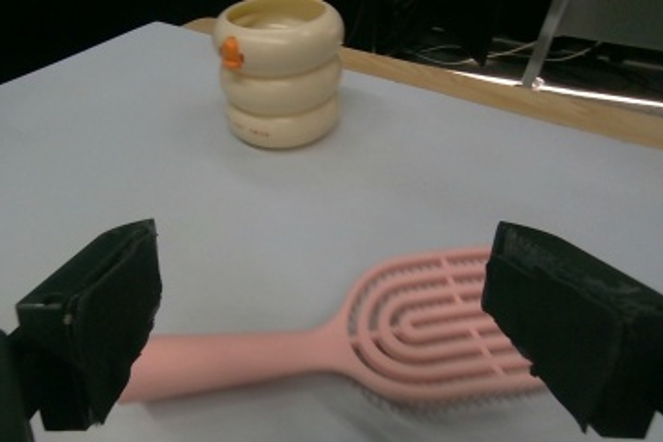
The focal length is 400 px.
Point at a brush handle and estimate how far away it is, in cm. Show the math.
Location: (185, 363)
Edges: (217, 335), (225, 388)
Apparent size = sqrt((225 - 217)^2 + (388 - 335)^2) = 54 px
True size ≈ 2.4 cm
Distance from the camera = focal length * true size / apparent size = 400 * 2.4 / 54 = 17.8 cm
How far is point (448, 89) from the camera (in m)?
0.442
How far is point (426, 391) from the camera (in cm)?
16.1
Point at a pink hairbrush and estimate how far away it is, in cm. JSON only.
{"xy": [409, 337], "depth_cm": 18.1}
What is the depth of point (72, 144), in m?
0.373
